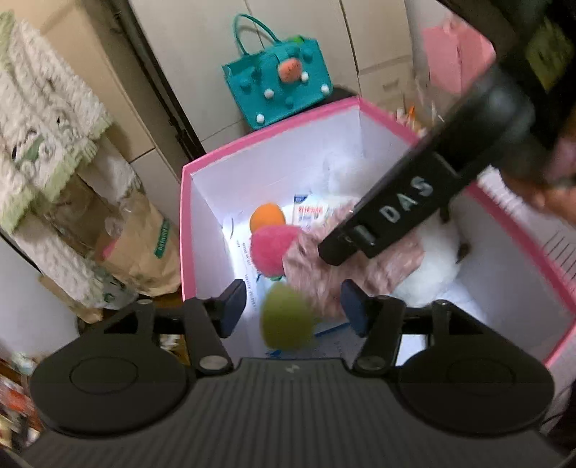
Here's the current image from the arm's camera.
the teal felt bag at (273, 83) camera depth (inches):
27
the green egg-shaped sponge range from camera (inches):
7
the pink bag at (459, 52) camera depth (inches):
26
